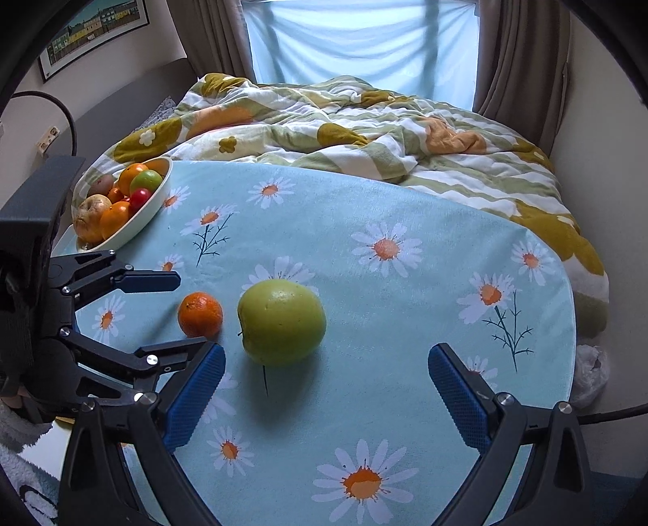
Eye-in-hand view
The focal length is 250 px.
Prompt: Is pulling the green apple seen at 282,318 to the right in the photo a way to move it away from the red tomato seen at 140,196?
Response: yes

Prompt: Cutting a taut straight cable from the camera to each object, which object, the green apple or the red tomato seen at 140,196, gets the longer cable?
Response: the red tomato

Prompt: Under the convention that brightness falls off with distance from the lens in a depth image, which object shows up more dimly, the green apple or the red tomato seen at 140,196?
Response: the red tomato

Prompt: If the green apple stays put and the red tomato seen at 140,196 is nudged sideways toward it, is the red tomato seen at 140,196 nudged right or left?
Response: right

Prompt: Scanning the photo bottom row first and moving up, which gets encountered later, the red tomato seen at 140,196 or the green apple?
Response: the red tomato

